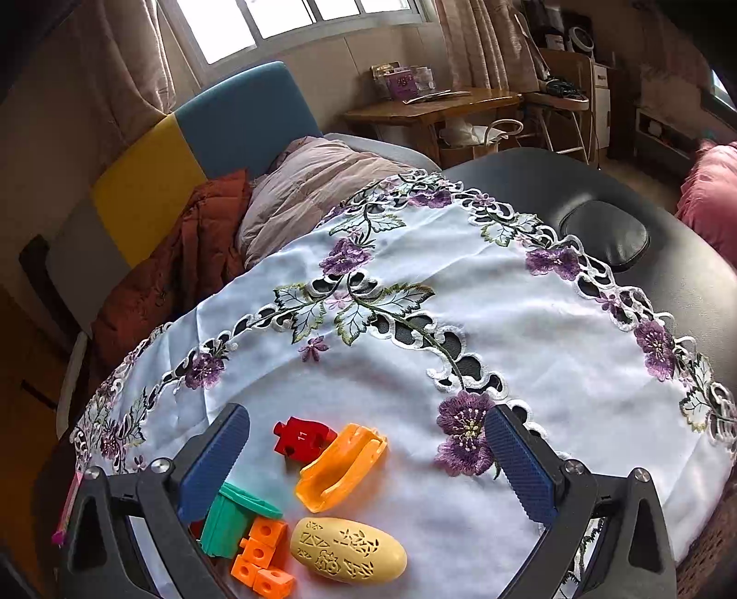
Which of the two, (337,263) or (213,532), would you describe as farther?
(337,263)

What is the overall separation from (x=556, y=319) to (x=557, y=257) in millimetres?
81

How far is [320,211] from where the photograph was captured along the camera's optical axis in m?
0.455

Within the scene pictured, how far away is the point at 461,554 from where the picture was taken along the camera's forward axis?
0.122 metres

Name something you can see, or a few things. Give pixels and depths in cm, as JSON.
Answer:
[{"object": "red puzzle block", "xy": [302, 437], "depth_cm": 19.4}, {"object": "orange clip", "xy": [341, 467], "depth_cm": 17.2}, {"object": "wooden desk", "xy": [438, 106], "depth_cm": 64.1}, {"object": "pink quilt", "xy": [313, 184], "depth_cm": 47.4}]

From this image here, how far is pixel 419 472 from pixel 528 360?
4.52 inches

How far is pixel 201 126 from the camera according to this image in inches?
22.71

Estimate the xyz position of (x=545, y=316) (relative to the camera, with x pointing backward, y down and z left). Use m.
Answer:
(-0.204, -0.005, -0.150)

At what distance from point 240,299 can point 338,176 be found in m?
0.289

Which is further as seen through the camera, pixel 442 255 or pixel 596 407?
pixel 442 255

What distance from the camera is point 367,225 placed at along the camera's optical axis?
35.1 cm

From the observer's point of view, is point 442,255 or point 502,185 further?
point 502,185

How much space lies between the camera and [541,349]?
7.48 inches

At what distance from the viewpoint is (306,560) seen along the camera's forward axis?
0.413 feet

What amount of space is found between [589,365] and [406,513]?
0.172 m

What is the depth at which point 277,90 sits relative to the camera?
2.000ft

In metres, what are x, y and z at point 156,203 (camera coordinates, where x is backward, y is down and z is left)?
(-0.624, -0.359, 0.633)

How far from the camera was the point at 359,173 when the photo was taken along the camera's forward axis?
460mm
